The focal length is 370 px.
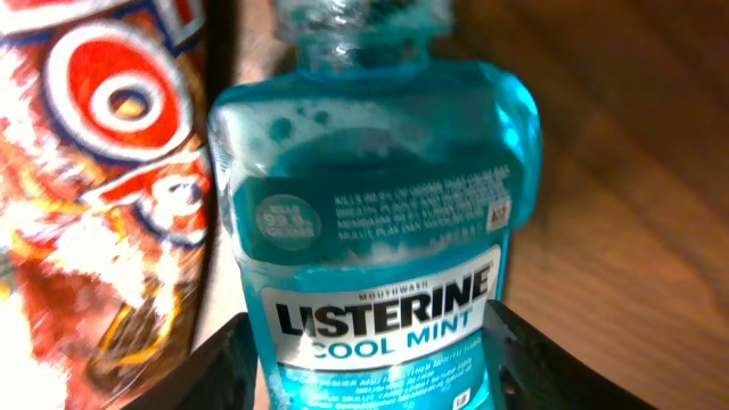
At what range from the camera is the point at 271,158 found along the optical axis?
7.0 cm

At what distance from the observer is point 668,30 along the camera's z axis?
85mm

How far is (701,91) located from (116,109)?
0.441ft

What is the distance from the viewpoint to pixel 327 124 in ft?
0.227

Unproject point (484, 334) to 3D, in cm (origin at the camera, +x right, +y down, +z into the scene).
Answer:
(3.2, 3.3, 9.4)

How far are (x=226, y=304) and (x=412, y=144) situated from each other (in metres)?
0.097

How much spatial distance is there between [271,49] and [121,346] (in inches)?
3.77

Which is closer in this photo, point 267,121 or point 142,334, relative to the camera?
point 267,121

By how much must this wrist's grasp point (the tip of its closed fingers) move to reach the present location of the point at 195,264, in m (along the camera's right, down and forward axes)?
(-0.050, -0.016, 0.018)

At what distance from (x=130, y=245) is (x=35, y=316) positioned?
3.5 cm

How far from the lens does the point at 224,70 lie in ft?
0.309

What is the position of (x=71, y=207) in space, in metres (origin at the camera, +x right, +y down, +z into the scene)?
(-0.067, 0.001, 0.084)

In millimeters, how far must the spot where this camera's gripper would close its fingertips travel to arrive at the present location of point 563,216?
69

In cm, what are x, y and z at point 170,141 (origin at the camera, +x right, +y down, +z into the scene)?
(-4.4, -1.4, 8.6)

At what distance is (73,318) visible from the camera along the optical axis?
0.335 feet

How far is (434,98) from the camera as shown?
72 millimetres

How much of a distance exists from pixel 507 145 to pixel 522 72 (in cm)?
2.4

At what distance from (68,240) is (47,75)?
0.043m

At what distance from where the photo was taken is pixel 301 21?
8.1 cm

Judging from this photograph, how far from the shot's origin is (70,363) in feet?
0.350

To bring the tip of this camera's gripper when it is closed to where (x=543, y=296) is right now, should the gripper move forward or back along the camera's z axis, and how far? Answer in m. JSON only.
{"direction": "forward", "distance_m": 0.029}

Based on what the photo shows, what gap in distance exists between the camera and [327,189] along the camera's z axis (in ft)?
0.232

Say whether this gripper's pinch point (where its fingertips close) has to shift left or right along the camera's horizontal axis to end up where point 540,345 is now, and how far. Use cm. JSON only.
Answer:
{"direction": "right", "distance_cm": 3.5}

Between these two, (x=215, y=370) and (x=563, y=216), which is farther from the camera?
(x=563, y=216)
